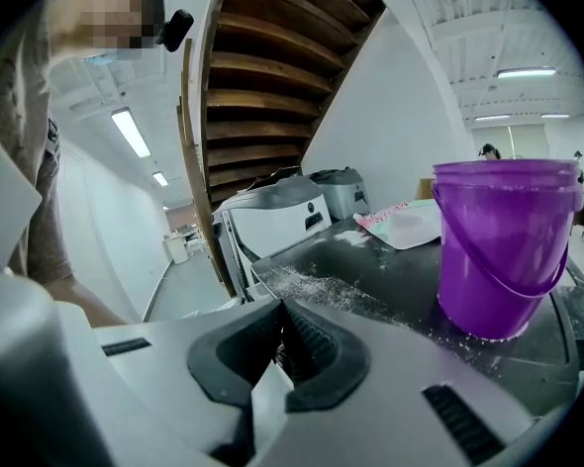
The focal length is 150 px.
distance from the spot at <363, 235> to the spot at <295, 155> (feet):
5.5
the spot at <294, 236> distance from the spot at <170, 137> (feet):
9.5
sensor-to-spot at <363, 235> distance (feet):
1.3
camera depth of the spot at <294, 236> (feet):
2.1
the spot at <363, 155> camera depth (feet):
3.9
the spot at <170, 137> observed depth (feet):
6.0
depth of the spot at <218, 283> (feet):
7.4
